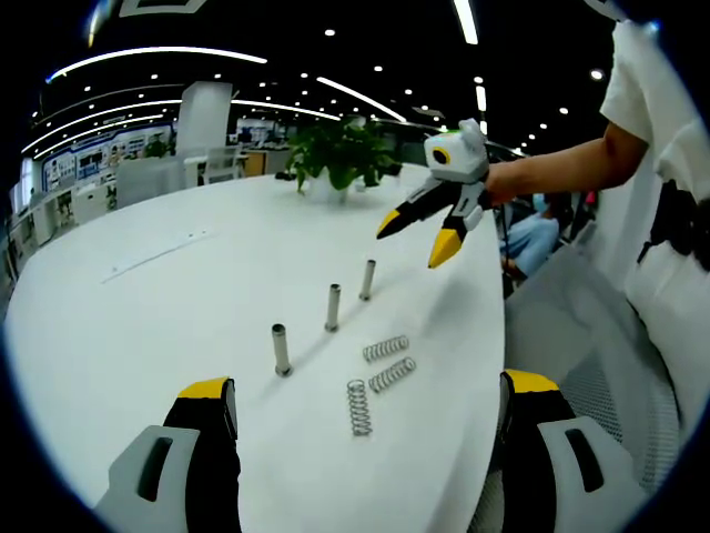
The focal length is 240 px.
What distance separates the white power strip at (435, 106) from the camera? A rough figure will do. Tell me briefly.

This photo doesn't show any white power strip.

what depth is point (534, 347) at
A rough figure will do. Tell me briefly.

Maybe 0.26 m.

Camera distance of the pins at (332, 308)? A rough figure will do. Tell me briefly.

It's 0.25 m away.

